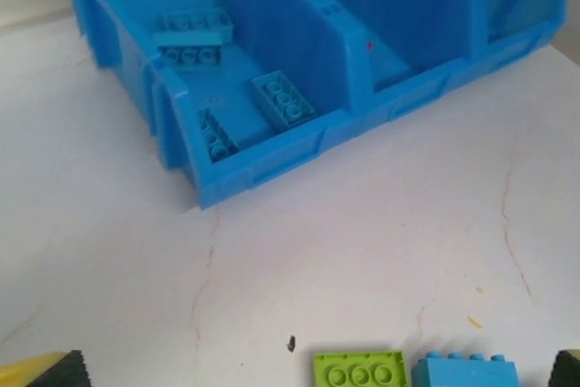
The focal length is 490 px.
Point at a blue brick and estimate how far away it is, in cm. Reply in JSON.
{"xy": [465, 375], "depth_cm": 31.5}
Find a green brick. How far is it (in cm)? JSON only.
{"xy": [360, 375], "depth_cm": 32.6}
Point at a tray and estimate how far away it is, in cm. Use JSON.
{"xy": [283, 154], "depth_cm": 37.2}
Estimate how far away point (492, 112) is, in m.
0.52
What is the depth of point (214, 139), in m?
0.40
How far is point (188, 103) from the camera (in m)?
0.31
